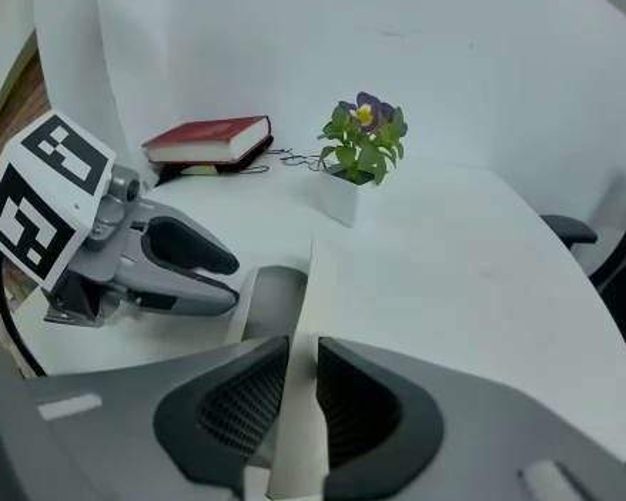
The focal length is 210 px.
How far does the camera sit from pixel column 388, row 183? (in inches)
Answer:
Roughly 14.4 in.
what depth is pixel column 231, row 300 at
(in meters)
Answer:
Somewhere near 0.168 m.
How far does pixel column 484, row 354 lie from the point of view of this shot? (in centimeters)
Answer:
Its depth is about 14.3 cm.
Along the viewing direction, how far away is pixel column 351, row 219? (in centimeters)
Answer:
It's roughly 25.9 cm from the lens.
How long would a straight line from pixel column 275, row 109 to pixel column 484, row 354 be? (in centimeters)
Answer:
Roughly 56.2 cm in a straight line.
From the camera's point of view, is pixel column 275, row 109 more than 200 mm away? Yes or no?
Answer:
Yes.
